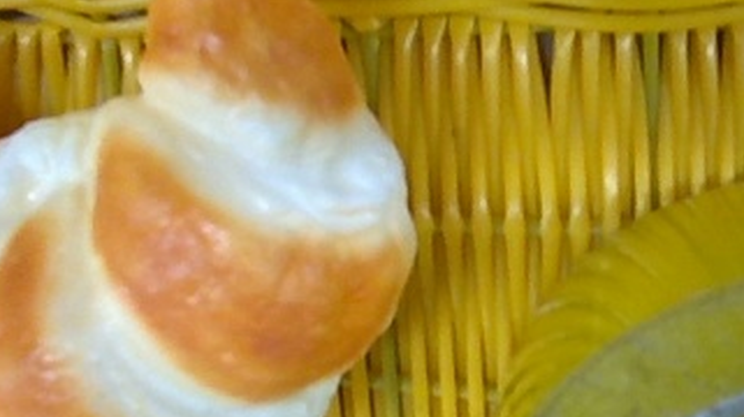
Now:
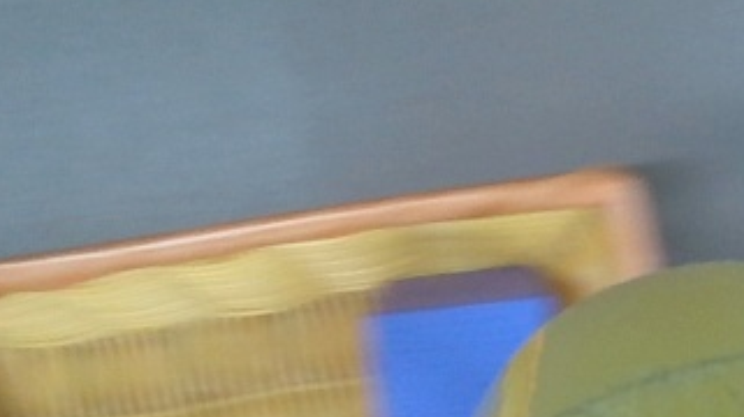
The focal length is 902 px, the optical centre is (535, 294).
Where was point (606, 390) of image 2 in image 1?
moved
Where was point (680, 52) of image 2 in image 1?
out of view
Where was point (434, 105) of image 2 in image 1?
out of view
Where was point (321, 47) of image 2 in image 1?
out of view
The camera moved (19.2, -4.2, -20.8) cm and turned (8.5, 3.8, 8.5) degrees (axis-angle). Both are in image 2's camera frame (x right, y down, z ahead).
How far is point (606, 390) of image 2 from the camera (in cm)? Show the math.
In image 1: it moved, so can't triangulate
Depth by eye ≈ 11.8 cm
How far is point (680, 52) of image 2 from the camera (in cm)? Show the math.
In image 1: out of view, so can't triangulate
Depth by eye ≈ 35.1 cm
